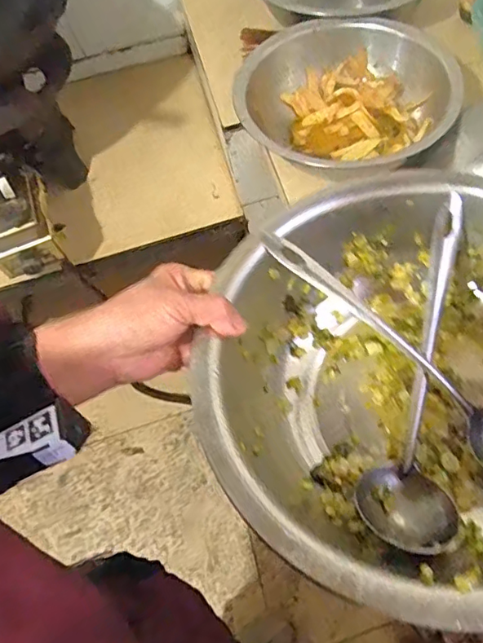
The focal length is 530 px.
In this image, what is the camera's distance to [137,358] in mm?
378

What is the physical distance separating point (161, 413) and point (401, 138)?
39.91 inches

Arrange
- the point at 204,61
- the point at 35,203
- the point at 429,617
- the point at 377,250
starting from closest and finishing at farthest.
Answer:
the point at 429,617 < the point at 377,250 < the point at 35,203 < the point at 204,61

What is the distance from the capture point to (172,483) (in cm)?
144.0

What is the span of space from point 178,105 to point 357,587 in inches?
45.50

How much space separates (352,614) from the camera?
4.006 feet

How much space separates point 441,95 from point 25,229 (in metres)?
0.71

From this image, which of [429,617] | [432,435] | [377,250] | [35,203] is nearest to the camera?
[429,617]

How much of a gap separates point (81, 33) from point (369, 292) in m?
1.11

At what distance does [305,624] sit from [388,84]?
1.14m

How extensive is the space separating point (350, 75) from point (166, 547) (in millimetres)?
1144

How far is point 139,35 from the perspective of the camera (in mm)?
1287

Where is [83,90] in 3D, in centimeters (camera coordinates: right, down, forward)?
(-39.2, -58.5, 134.8)

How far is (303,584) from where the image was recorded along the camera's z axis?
1.28 m

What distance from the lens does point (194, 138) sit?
1197 millimetres

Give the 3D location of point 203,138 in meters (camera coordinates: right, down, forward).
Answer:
(-0.083, -0.419, 1.191)

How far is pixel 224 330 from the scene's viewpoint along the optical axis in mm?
377

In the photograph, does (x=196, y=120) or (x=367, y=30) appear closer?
(x=367, y=30)

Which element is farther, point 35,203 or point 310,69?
point 35,203

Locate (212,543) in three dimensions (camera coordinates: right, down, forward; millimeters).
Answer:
(-60, 527, 1352)

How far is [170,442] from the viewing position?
57.94 inches

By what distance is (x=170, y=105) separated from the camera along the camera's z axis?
1.23 metres

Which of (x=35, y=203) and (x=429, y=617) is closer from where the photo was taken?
(x=429, y=617)
